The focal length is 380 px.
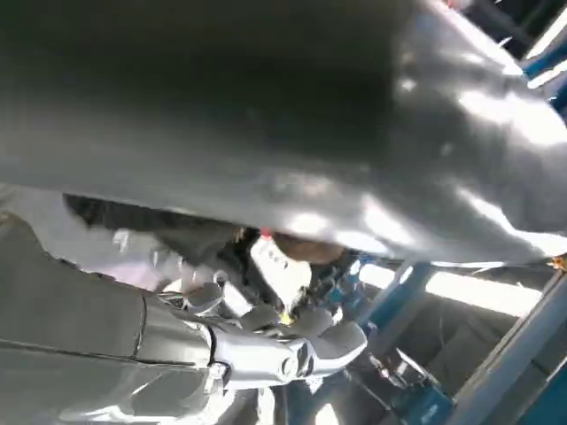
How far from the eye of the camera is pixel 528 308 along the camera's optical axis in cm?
227.0

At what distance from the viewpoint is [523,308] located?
230.2 cm

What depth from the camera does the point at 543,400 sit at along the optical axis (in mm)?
1976

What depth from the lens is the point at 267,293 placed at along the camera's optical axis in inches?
81.89

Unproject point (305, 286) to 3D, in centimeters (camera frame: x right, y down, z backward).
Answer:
(11.8, 40.9, -212.8)

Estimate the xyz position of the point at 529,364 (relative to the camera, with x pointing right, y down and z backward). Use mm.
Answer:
(1376, 853, -2180)

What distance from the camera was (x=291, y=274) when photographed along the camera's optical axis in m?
2.106

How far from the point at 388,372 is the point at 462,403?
464 millimetres

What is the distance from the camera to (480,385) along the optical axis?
2.187 metres

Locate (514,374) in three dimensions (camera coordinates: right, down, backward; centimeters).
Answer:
(129.2, 91.3, -217.8)

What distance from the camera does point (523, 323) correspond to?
87.62 inches

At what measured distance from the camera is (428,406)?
2.030 metres

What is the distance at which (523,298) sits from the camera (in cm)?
233.6
